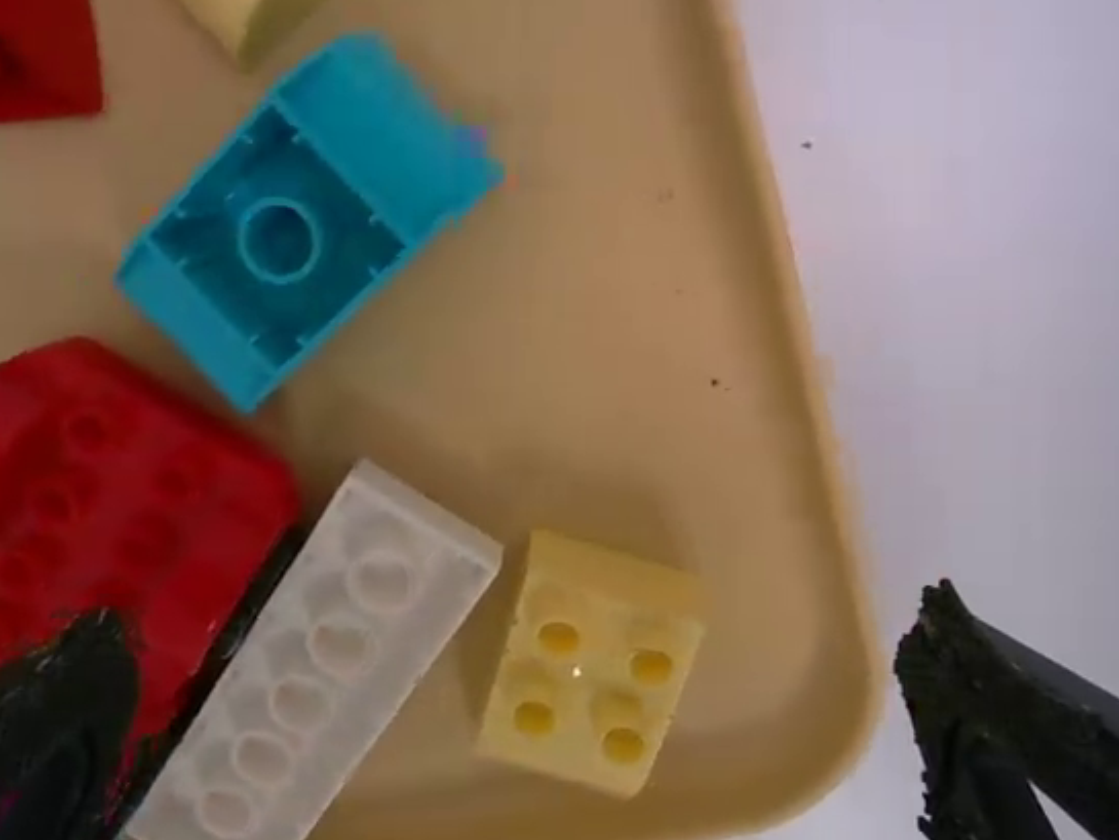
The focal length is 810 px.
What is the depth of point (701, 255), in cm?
14.2
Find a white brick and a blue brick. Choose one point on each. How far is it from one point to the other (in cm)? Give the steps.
White brick: at (313, 674), depth ≈ 15.2 cm
Blue brick: at (313, 212), depth ≈ 12.6 cm
Gap across the image ≈ 8.3 cm
Depth gap = 15.2 - 12.6 = 2.6 cm
Distance = sqrt(gap across the image^2 + depth gap^2) = sqrt(8.3^2 + 2.6^2) = 8.7 cm
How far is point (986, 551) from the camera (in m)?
0.151
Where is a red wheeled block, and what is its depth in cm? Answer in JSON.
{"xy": [79, 502], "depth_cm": 13.9}
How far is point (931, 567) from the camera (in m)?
0.153
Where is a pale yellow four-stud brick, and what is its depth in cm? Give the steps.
Position in the image: (594, 666)
Edges: (558, 778), (625, 555)
Size in the image = sqrt((625 - 558)^2 + (778 - 555)^2) = 233 px
True size ≈ 4.3 cm
Distance = focal length * true size / size in the image = 810 * 4.3 / 233 = 14.9 cm
